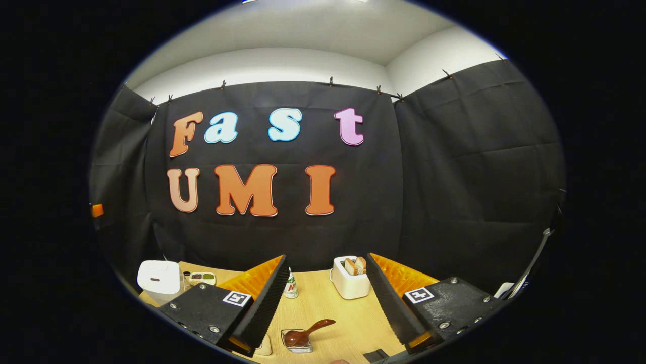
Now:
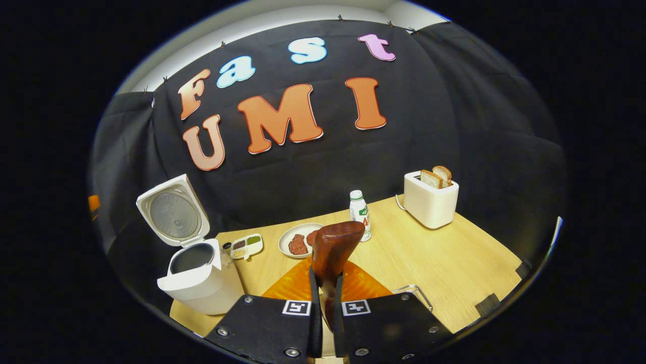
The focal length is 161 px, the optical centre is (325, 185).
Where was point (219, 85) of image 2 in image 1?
[206, 138]
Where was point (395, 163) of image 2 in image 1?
[335, 244]
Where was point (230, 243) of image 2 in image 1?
[189, 273]
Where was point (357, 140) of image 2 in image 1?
[305, 223]
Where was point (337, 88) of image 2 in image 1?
[298, 173]
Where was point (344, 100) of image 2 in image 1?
[301, 186]
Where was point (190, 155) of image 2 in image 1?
[169, 192]
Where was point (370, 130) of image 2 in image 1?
[317, 216]
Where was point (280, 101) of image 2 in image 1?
[248, 177]
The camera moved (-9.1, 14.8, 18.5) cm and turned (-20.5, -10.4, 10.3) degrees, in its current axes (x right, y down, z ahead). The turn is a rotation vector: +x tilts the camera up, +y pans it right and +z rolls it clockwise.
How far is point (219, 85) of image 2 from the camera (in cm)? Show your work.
In image 1: (206, 138)
Lens distortion: too large to triangulate
Estimated depth ≈ 54.9 cm
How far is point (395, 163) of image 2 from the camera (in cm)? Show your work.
In image 1: (335, 244)
Lens distortion: too large to triangulate
Estimated depth ≈ 77.5 cm
